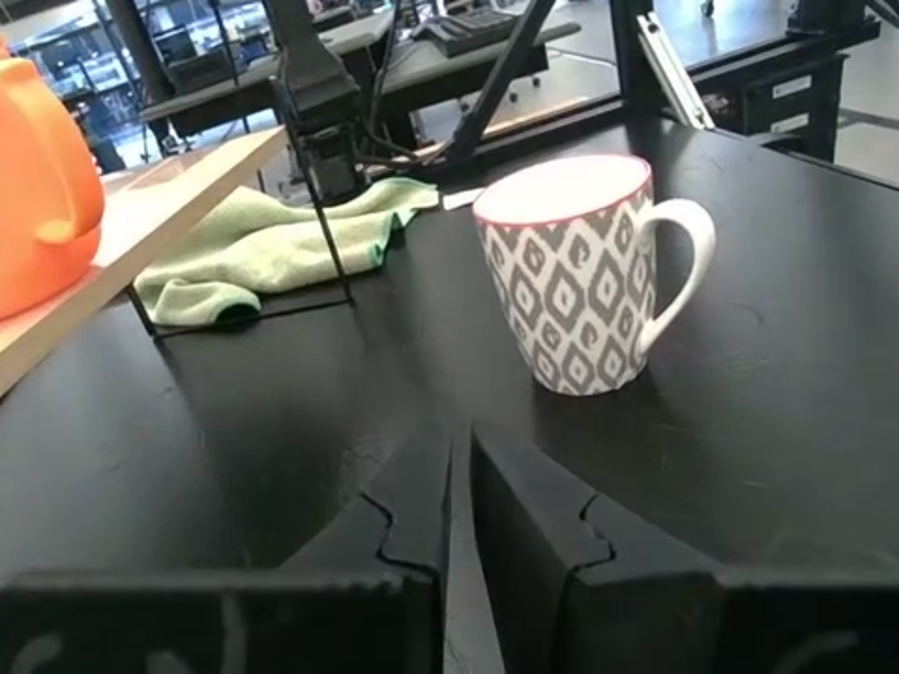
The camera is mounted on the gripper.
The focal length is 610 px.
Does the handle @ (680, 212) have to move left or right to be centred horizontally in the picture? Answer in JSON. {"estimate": "left"}
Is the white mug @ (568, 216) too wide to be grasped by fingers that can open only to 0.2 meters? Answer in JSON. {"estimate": false}
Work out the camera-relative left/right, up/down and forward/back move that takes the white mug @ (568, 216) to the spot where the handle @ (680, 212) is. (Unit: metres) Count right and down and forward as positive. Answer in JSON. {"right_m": 0.048, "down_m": -0.001, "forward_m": -0.002}
